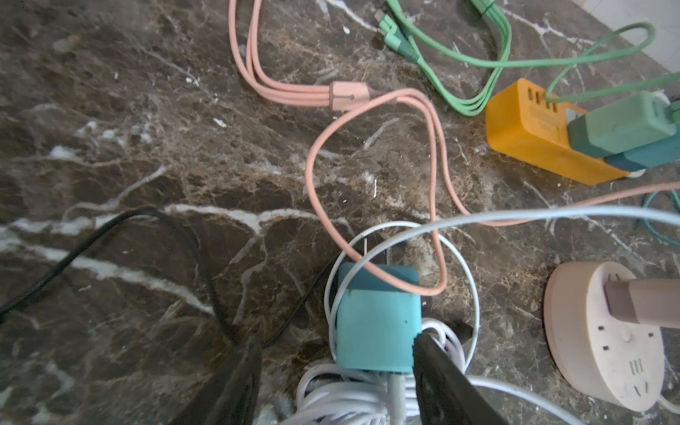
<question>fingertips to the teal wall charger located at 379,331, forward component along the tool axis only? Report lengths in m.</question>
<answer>0.014</answer>
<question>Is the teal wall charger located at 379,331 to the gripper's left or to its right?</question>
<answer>right</answer>
